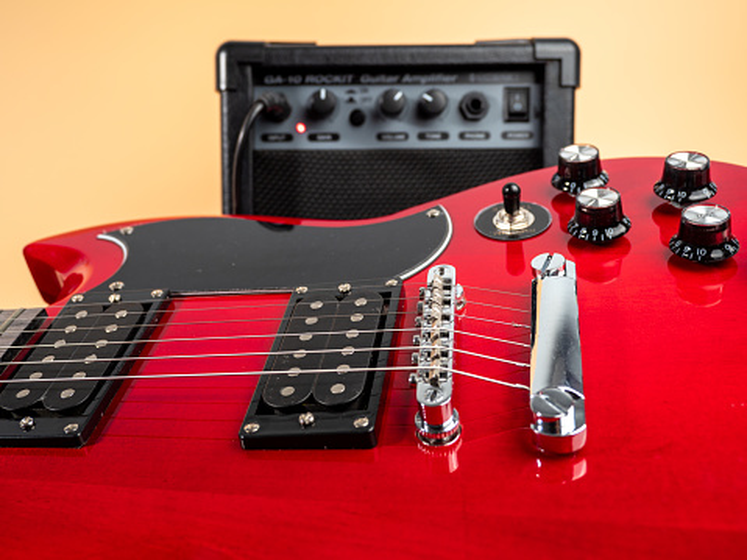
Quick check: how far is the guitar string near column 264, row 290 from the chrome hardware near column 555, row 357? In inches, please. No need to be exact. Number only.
6

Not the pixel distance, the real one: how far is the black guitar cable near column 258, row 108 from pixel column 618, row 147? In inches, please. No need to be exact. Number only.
12

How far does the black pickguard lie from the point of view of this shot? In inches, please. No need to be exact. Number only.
25

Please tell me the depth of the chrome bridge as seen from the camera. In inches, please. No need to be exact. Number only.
21

